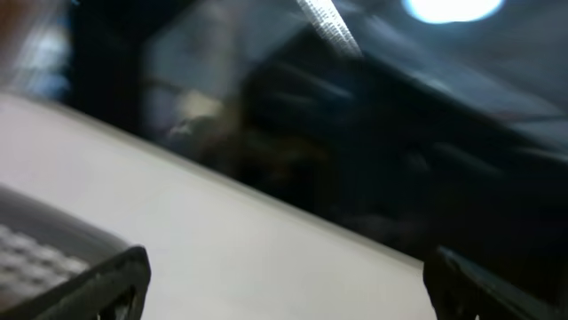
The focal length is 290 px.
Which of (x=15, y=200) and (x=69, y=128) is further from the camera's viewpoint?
(x=69, y=128)

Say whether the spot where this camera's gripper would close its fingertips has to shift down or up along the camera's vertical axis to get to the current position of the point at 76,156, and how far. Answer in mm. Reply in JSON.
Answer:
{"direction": "up", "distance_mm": 41}

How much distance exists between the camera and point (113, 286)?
7.8 cm

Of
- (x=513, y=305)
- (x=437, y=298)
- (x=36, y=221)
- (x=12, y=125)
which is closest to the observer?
(x=513, y=305)

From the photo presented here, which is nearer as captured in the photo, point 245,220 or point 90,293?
point 90,293

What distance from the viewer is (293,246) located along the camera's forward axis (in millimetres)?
643

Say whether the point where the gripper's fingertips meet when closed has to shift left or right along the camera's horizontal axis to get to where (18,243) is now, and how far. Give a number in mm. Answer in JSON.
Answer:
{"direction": "left", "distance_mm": 303}

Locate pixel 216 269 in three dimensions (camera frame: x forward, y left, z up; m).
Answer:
(0.609, 0.147, -0.231)

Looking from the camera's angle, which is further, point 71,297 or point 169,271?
point 169,271

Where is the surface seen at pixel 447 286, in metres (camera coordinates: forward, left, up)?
(0.081, -0.046, -0.036)

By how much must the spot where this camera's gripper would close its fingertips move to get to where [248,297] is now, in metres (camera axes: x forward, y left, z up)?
(0.525, 0.080, -0.262)

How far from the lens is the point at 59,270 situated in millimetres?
327

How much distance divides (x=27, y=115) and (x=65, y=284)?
676mm

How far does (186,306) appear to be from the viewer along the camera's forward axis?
595 mm

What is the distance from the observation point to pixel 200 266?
1.976 ft

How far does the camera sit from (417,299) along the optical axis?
69.6 cm

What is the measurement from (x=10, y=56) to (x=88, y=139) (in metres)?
0.238

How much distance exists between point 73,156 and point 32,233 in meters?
0.286

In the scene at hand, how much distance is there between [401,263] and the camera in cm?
69.1

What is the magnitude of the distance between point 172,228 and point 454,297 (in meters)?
0.596

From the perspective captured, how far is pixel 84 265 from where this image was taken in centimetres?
33.2

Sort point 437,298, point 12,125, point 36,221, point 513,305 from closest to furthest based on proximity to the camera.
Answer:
point 513,305 < point 437,298 < point 36,221 < point 12,125

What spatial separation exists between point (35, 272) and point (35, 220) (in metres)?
0.058

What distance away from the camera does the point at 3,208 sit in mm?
327

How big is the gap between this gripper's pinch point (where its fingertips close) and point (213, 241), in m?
0.554

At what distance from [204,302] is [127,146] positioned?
0.363 metres

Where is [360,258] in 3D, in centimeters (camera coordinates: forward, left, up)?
(67.2, -17.4, -22.8)
